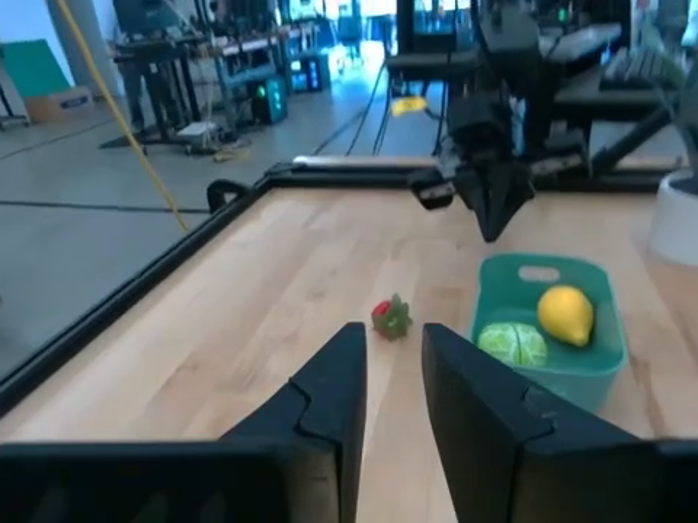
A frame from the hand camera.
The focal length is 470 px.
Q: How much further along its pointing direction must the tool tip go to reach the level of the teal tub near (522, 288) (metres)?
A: Approx. 0.310 metres.
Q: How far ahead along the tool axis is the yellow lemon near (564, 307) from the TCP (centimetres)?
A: Approx. 25.4 centimetres.
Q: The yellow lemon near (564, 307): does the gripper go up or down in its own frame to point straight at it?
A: Down.
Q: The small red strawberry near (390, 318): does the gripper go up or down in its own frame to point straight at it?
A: Down.
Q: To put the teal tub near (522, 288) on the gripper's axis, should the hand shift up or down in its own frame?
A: Down.
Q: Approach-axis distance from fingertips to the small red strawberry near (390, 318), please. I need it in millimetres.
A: Approx. 283 millimetres.
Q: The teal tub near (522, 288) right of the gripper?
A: Yes.
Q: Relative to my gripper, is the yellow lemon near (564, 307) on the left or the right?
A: Right.
